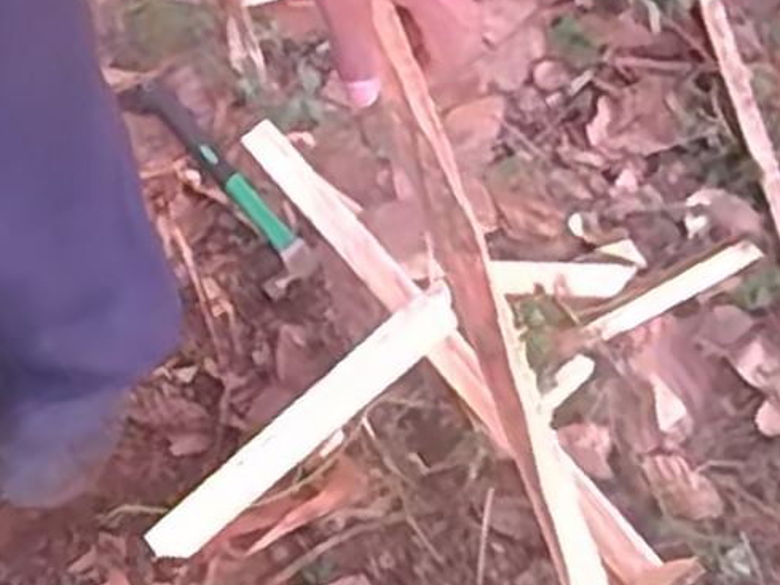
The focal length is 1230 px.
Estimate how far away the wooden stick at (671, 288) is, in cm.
113.0
